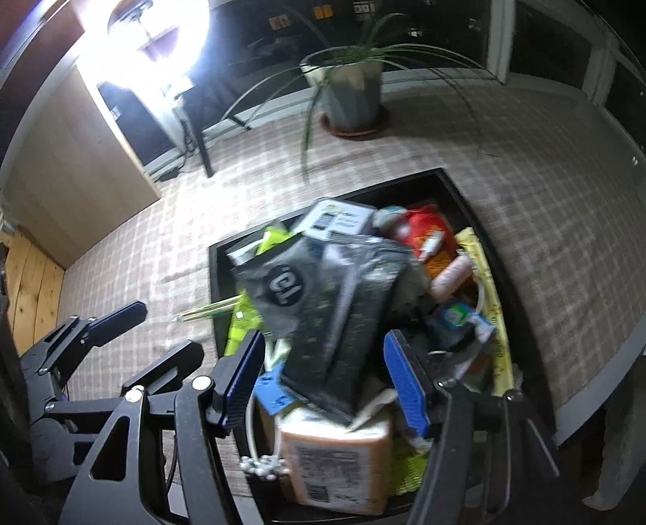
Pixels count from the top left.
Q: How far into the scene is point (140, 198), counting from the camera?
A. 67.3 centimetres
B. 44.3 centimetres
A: B. 44.3 centimetres
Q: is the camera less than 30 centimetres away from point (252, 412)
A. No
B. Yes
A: B. Yes
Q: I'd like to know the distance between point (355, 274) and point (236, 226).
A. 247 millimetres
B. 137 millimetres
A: A. 247 millimetres
